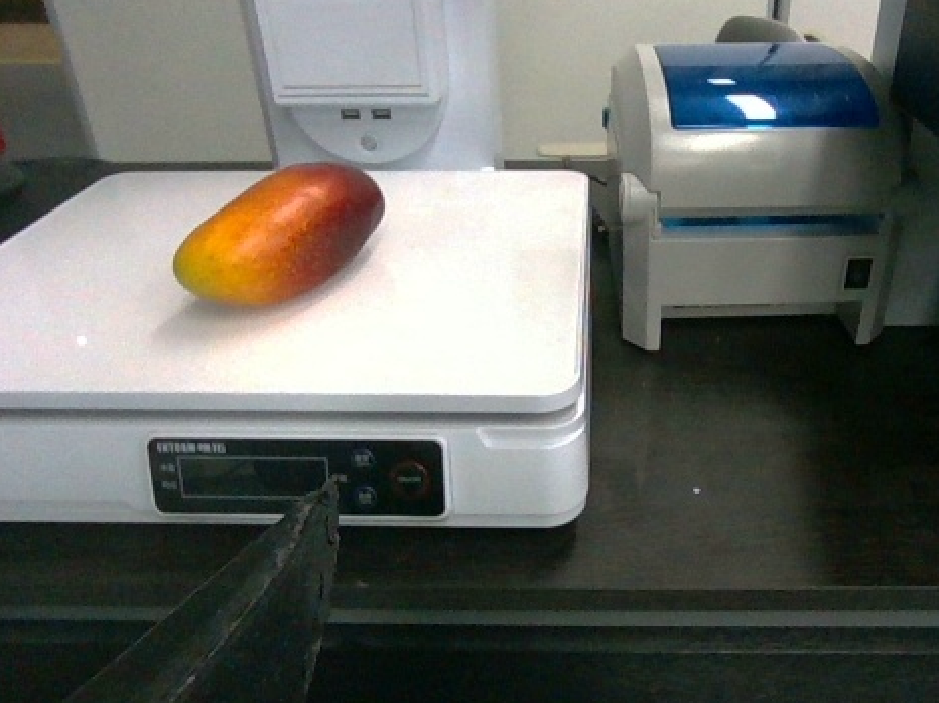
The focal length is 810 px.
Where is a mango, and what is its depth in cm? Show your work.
Location: (283, 232)
Endpoints: (246, 189), (317, 287)
Size in pixels = √((317 − 246)² + (287 − 189)²) = 121 px
Actual size ≈ 5.9 cm
Depth = focal length × actual size ÷ size in pixels = 810 × 5.9 ÷ 121 = 39.5 cm
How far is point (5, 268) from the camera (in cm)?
45.4
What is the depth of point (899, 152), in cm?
48.4
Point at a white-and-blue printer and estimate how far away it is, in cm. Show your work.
Location: (762, 182)
Endpoints: (617, 186), (903, 178)
Size in pixels = √((903 − 617)² + (186 − 178)²) = 286 px
Actual size ≈ 17.2 cm
Depth = focal length × actual size ÷ size in pixels = 810 × 17.2 ÷ 286 = 48.7 cm
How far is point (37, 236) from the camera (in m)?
0.49
